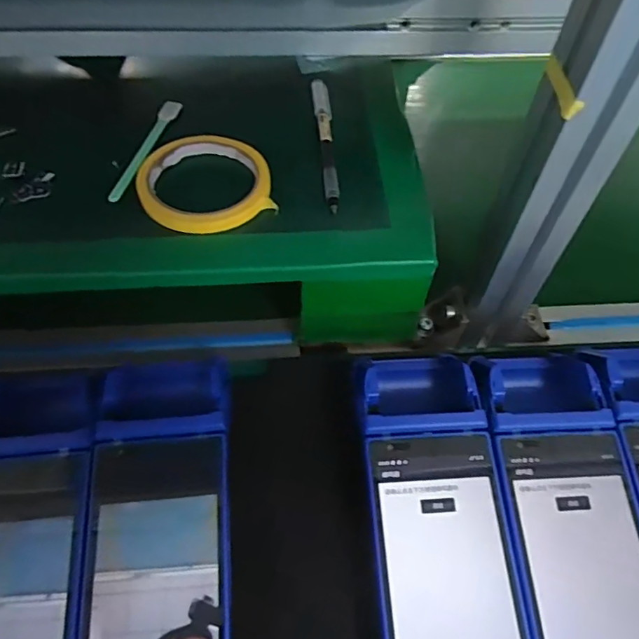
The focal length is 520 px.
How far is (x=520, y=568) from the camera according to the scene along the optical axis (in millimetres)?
297

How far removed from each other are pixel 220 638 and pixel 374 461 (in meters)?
0.127

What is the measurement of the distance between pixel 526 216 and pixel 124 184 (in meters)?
0.267

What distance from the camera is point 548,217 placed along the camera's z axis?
0.308 metres

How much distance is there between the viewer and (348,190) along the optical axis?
0.374 meters

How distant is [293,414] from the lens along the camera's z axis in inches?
15.11

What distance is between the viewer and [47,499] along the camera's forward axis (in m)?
0.364

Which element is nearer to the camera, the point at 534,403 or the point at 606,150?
the point at 606,150

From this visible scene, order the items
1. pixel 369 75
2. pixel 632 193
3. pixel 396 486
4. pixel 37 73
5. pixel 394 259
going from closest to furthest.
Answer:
pixel 396 486
pixel 394 259
pixel 369 75
pixel 37 73
pixel 632 193

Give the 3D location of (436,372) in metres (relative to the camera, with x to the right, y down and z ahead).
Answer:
(0.086, 0.039, 0.386)

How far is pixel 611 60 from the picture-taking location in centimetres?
22.8

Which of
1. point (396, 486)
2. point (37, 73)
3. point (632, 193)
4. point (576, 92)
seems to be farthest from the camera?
point (632, 193)

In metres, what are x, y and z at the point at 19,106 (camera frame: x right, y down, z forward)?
(-0.281, -0.200, 0.489)

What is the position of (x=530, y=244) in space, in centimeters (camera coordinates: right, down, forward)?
(13.1, -4.7, 32.5)

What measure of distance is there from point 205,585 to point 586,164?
1.009 ft

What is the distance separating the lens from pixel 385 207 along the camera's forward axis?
1.217 ft

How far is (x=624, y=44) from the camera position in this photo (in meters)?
0.222

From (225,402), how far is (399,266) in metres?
0.145

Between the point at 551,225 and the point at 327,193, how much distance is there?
0.149m

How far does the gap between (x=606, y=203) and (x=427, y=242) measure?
4.911 ft

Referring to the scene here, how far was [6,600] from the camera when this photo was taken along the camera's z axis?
282mm

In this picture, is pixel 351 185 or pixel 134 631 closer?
pixel 134 631

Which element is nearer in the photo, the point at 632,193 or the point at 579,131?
the point at 579,131
